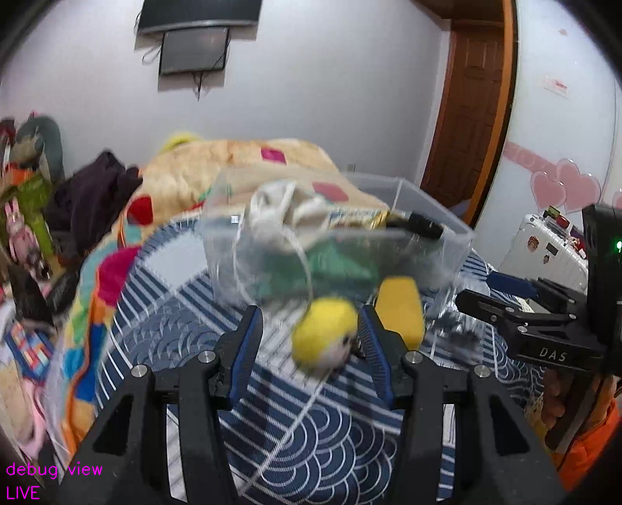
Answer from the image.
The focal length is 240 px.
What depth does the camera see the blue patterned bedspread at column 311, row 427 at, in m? 0.12m
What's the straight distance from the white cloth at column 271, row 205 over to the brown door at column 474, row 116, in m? 2.13m
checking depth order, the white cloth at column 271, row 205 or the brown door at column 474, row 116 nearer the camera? the white cloth
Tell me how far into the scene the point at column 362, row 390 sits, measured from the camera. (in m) 0.14m
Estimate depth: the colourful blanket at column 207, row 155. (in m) 0.66m
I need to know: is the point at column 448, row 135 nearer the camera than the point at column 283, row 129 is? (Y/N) N
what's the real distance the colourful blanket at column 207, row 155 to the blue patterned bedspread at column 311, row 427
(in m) 0.75m
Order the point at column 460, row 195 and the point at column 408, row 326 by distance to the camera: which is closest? the point at column 408, row 326
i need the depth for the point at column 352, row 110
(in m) 1.55m
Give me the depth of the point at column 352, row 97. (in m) 1.48m
